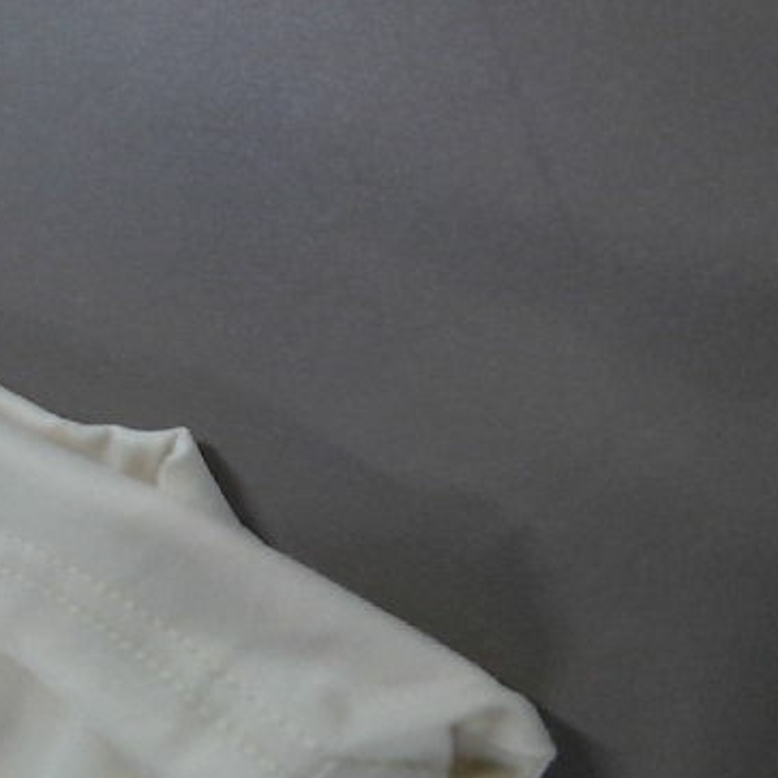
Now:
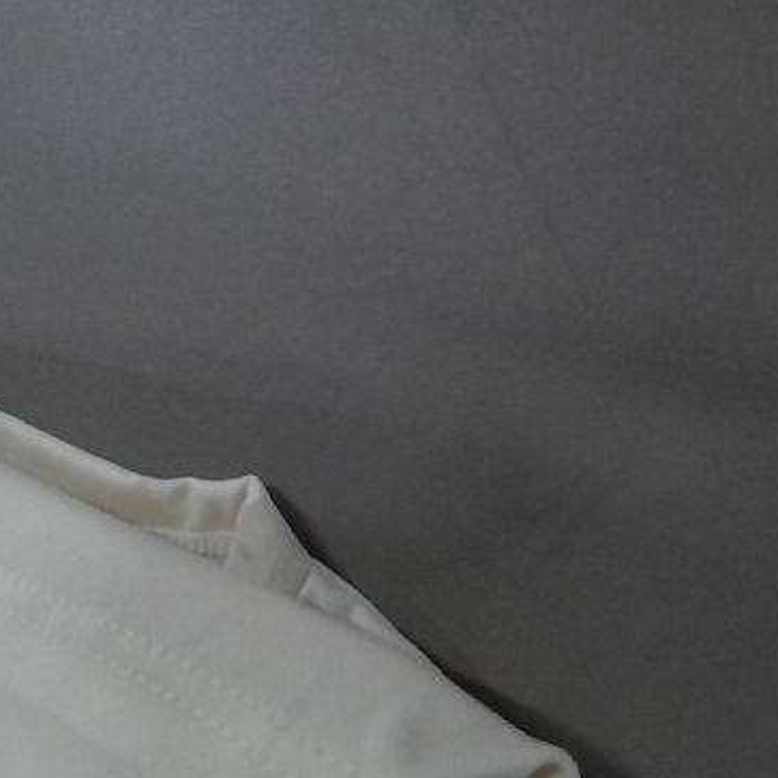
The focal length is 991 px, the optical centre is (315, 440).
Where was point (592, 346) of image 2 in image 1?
[579, 305]
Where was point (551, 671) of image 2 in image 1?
[500, 674]
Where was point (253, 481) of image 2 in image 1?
[184, 434]
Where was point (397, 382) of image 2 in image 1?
[356, 332]
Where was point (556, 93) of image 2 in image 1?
[563, 14]
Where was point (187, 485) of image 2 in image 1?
[110, 433]
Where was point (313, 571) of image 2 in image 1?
[243, 539]
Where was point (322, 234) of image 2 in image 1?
[287, 159]
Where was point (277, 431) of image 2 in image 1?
[217, 379]
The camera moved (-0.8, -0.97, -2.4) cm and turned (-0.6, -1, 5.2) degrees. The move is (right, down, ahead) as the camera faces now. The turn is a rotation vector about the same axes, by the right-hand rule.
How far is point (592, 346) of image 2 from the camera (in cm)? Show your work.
Match in image 1: (579, 305)
Lens distortion: small
Without the rotation = (579, 305) rotated by (0.6, 1, -5.2) degrees = (584, 269)
Disparity in y = 269 - 346 = -77 px
Pixels from centre = 269 - 440 = -171 px
Depth = (focal length * move down - pixels from centre * move ahead) / disparity = (991 * (-0.97) - (-171) * (-2.4)) / (-77) = (-961.27 - 410.4) / (-77) = -1371.67 / (-77) = 17.8 cm
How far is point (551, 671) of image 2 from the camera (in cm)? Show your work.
Match in image 1: (500, 674)
Lens distortion: small
Without the rotation = (500, 674) rotated by (0.6, 1, -5.2) degrees = (538, 645)
Disparity in y = 645 - 671 = -26 px
Pixels from centre = 645 - 440 = 205 px
Depth = (focal length * move down - pixels from centre * move ahead) / disparity = (991 * (-0.97) - 205 * (-2.4)) / (-26) = (-961.27 - (-492)) / (-26) = -469.27 / (-26) = 18.0 cm
